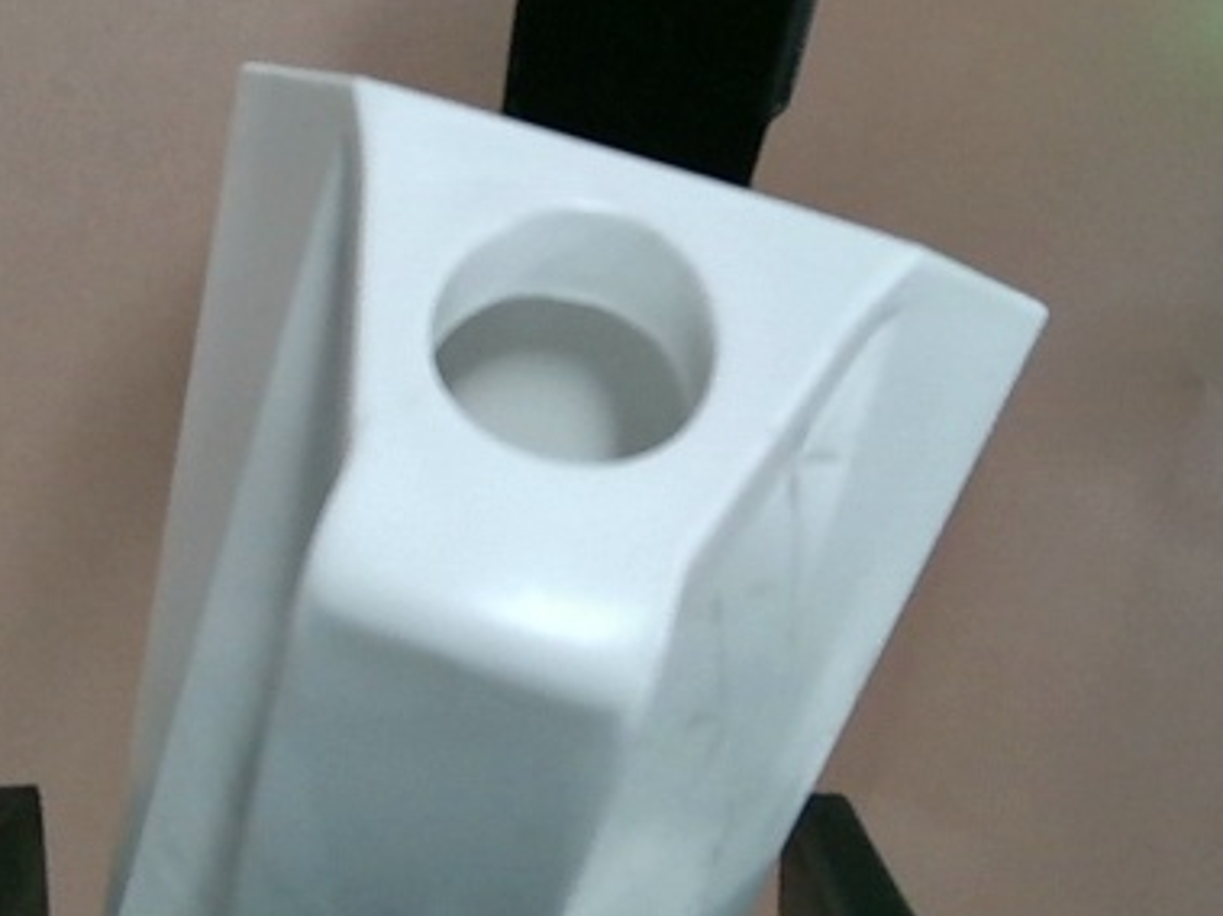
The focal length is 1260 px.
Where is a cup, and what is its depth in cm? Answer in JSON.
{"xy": [514, 704], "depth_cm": 9.4}
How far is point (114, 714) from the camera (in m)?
0.47
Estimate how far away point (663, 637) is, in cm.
9.4
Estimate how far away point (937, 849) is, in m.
0.57
